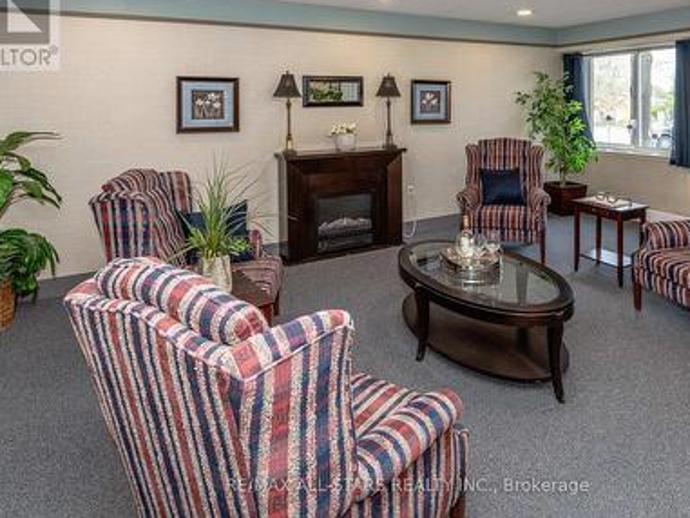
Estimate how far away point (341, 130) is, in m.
5.898
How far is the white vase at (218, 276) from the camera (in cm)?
284.6
